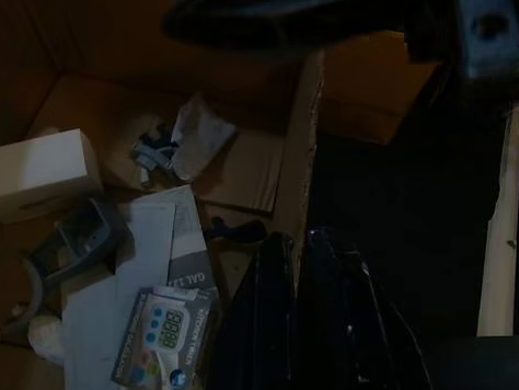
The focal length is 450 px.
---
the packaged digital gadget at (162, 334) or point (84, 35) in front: the packaged digital gadget at (162, 334)
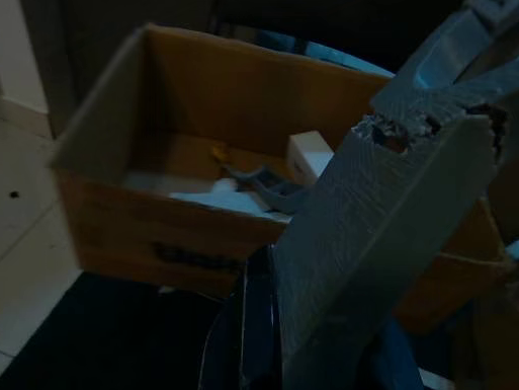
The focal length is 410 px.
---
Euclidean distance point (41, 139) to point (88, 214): 911 millimetres
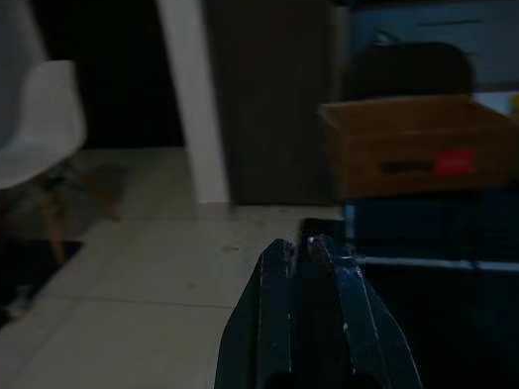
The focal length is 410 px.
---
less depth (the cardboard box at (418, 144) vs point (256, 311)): point (256, 311)
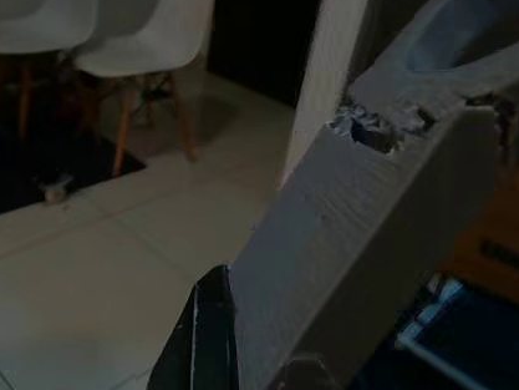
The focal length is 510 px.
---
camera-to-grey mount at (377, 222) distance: 62 millimetres
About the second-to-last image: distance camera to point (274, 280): 78 millimetres
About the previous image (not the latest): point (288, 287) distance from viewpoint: 76 millimetres
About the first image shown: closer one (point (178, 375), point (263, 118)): point (178, 375)
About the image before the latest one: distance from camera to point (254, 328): 71 millimetres
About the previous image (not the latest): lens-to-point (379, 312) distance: 75 millimetres
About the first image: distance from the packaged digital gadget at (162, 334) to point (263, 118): 212 millimetres
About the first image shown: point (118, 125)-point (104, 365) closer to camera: point (104, 365)
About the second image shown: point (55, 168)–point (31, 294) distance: 642 millimetres
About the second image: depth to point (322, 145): 551 millimetres
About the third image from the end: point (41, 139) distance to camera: 1121 millimetres
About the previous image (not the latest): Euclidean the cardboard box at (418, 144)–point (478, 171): 175 millimetres
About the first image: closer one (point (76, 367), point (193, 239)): point (76, 367)
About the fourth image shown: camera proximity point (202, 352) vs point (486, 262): point (202, 352)
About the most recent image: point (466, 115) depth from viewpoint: 64 millimetres
